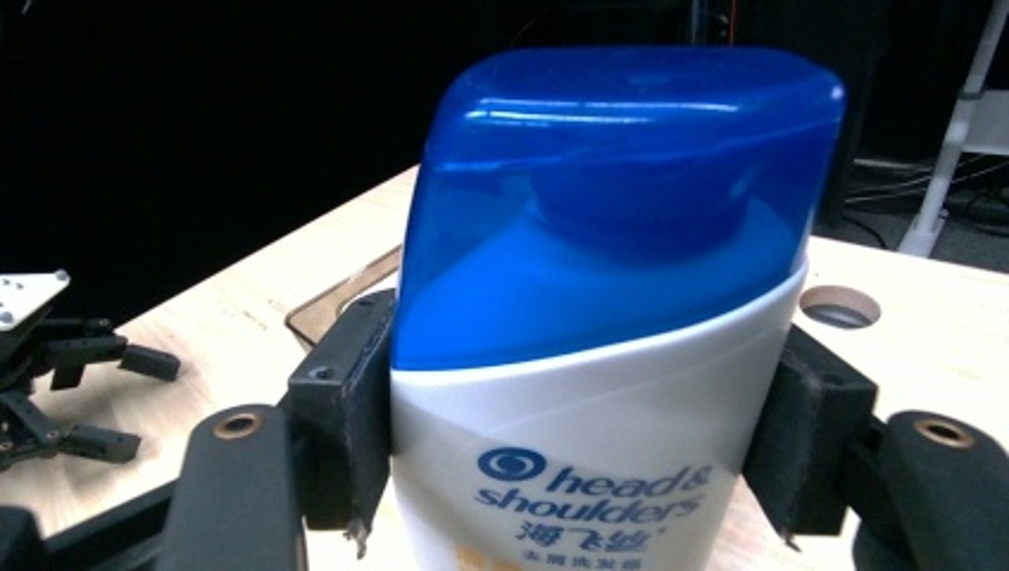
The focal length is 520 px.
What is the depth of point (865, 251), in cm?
40.1
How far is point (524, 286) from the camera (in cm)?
6.1
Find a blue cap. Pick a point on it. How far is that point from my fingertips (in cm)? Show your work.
Where the fingertips would meet: pixel (544, 315), depth ~ 11.2 cm
Blue cap: pixel (624, 162), depth ~ 5.3 cm
Forward = object depth - fingertip depth = 5.3 - 11.2 = -5.9 cm
Right of the fingertips ~ 0.4 cm
Down from the fingertips ~ -1.9 cm
Straight-line distance = sqrt(forward**2 + right**2 + down**2) = sqrt((-5.9)**2 + 0.4**2 + (-1.9)**2) = 6.2 cm
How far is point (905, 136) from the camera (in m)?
1.621
